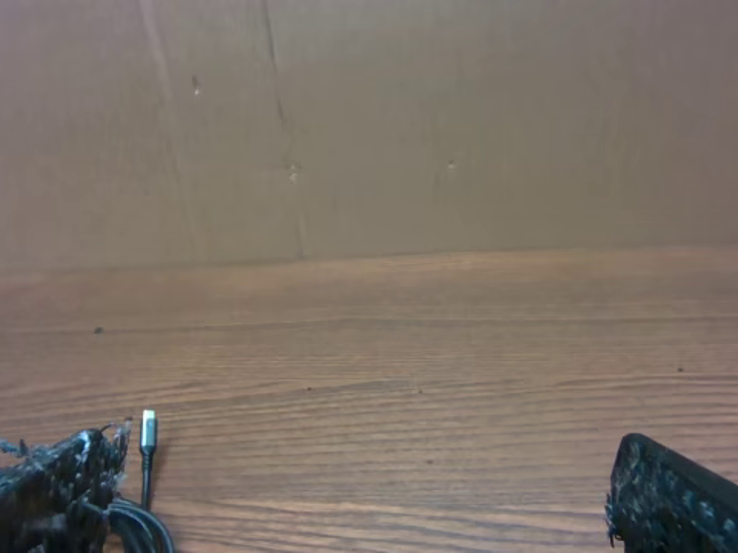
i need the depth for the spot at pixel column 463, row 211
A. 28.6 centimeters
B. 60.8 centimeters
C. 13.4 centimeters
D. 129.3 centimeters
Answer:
B.
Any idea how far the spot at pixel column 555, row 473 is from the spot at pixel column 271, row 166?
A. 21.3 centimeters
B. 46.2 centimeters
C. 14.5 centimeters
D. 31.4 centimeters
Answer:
B.
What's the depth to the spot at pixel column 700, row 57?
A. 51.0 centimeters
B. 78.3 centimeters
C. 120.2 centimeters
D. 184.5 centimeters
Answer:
A.
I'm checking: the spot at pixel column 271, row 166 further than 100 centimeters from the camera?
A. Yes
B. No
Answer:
B.
